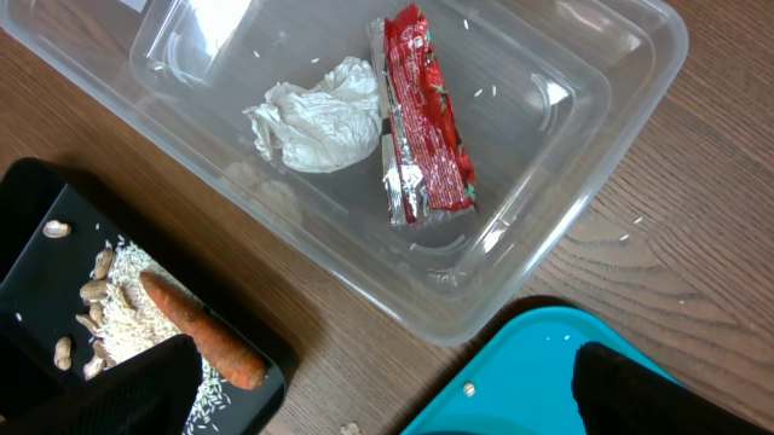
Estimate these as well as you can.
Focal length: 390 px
### how big is the crumpled white tissue seen at (313, 115) lengthwise
Report lengths in m. Just the number.
0.086

### Between the crumpled white tissue seen at (313, 115) and the carrot seen at (198, 325), what's closest to the camera?
crumpled white tissue

### Determine whether the crumpled white tissue seen at (313, 115) is narrower than 0.1m.
Yes

### What's the distance to the black tray seen at (50, 242) from the camera position, in m? Just the number.
0.331

